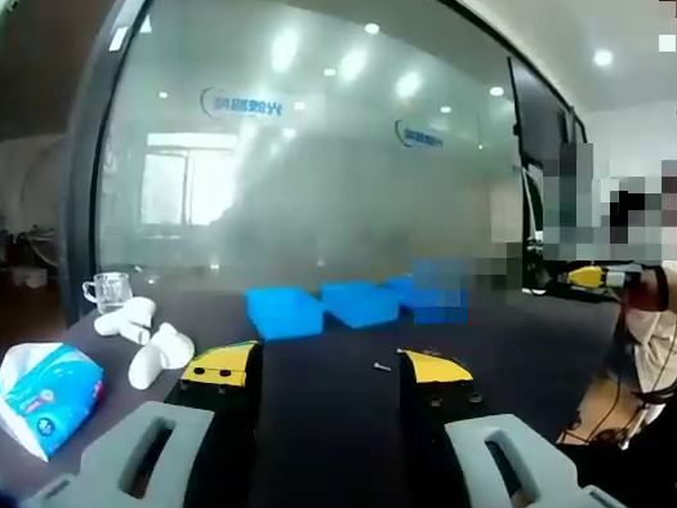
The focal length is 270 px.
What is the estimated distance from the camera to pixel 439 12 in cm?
93.3

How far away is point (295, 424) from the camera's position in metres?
0.228

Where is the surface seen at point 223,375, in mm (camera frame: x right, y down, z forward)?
(-37, 41, 78)

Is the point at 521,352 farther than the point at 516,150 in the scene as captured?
No

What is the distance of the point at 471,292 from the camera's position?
748 millimetres

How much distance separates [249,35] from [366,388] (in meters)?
0.936

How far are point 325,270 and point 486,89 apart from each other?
127.8 centimetres

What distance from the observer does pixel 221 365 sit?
83 mm

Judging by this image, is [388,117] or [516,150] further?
[516,150]

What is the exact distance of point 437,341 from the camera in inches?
16.94

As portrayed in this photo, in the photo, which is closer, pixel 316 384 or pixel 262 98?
pixel 316 384

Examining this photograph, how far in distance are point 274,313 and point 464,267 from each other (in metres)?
0.953

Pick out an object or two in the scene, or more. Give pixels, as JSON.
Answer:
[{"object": "glass cup", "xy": [110, 292]}, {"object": "tissue pack", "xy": [45, 396]}]

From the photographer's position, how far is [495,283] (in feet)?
2.784

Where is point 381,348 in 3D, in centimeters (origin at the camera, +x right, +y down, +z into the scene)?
(6.7, 15.0, 41.0)

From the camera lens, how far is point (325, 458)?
0.184m

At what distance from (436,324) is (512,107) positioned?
153.3 centimetres

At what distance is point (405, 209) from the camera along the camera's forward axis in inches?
36.62
